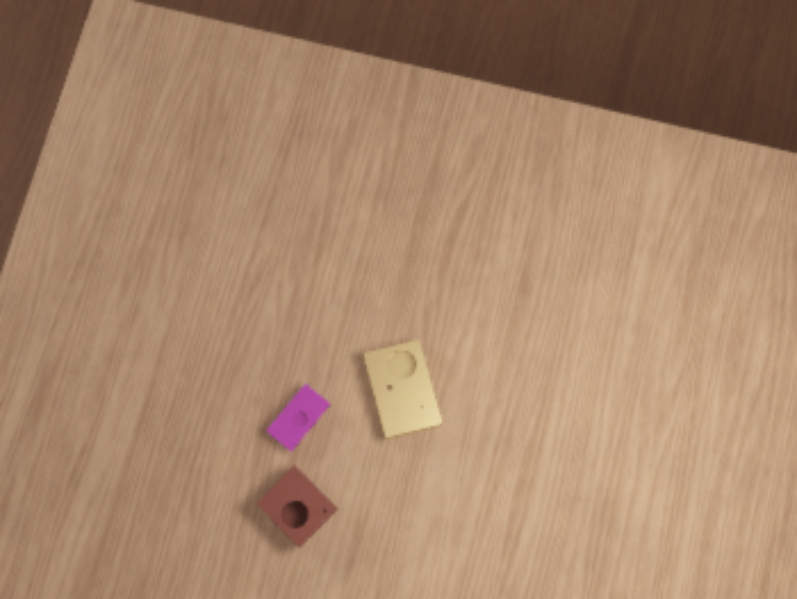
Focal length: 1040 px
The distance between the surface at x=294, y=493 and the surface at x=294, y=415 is 0.087 m.
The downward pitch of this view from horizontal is 76 degrees.
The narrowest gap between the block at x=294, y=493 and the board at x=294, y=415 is 0.016 m.
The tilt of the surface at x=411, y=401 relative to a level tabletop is 0 degrees.
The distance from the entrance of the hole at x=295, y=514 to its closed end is 0.023 m.
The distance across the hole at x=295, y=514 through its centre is 0.029 m.
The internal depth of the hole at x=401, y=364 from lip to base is 0.009 m.
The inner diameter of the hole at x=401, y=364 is 0.032 m.
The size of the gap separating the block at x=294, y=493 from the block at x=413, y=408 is 0.089 m.
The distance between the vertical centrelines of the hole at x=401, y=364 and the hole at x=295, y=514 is 0.198 m.
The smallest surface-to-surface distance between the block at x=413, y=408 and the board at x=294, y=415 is 0.049 m.
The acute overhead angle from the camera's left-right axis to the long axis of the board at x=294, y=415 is 51 degrees.
